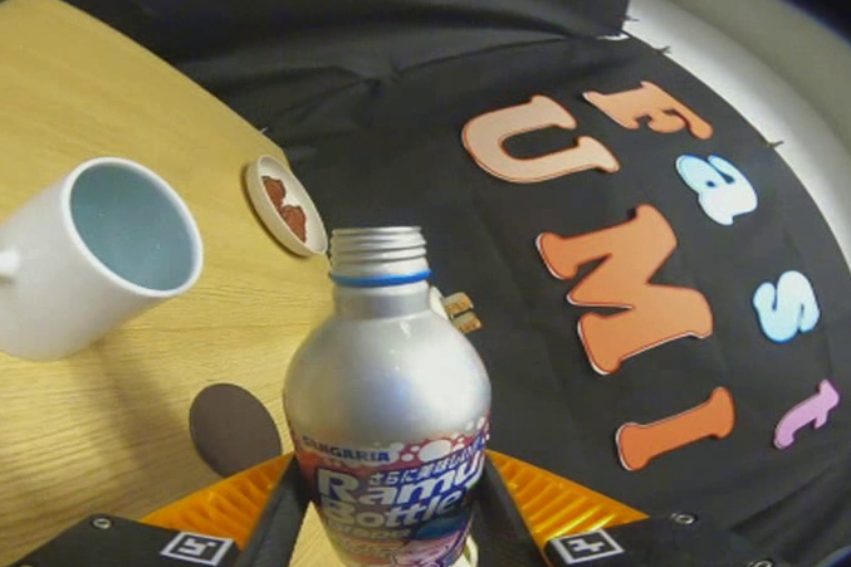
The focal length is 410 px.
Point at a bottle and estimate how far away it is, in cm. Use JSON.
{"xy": [385, 395], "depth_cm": 10.2}
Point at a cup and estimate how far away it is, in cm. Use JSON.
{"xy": [72, 263], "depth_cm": 10.1}
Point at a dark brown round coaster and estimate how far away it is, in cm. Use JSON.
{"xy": [234, 429], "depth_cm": 28.5}
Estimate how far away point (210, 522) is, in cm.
9.2
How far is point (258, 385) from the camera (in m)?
0.34
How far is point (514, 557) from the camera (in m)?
0.09
